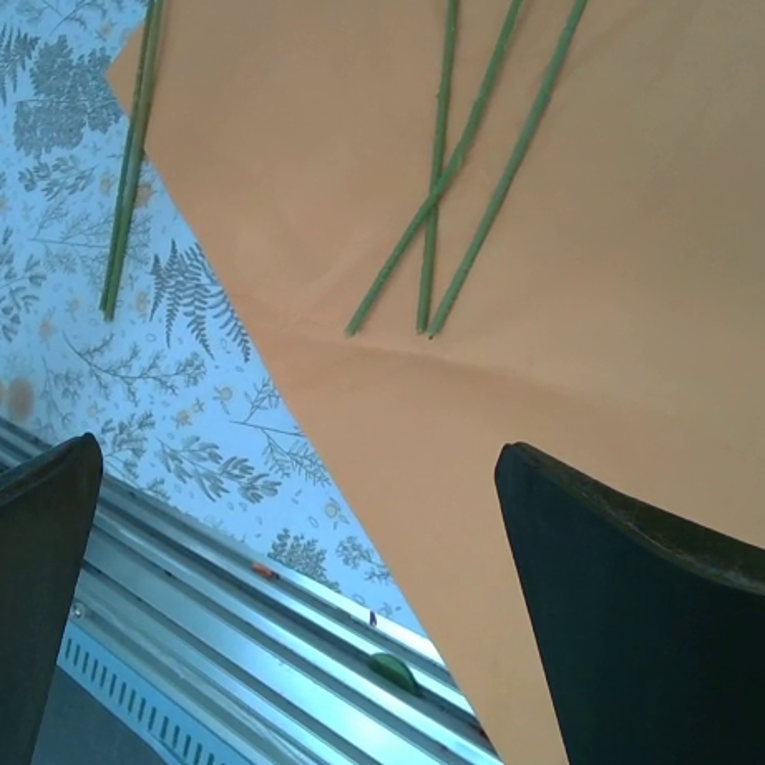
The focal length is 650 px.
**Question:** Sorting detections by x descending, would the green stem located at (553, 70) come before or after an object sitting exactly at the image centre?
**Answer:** before

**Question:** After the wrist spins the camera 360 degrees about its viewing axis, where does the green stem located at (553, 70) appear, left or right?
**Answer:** right

